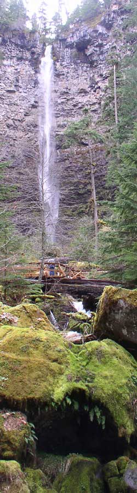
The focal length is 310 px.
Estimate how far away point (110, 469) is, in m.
3.041
